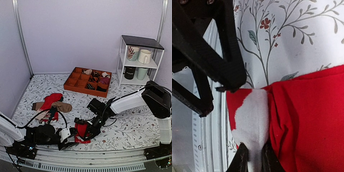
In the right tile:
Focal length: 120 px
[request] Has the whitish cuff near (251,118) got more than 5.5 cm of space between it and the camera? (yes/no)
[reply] Yes
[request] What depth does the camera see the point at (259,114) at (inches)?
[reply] 3.3 in
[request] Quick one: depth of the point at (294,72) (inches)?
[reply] 3.8 in
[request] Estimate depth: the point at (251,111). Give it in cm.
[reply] 8.4 cm
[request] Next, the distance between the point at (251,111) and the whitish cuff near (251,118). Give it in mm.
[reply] 5 mm
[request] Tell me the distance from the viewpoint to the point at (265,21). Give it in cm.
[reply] 12.7 cm
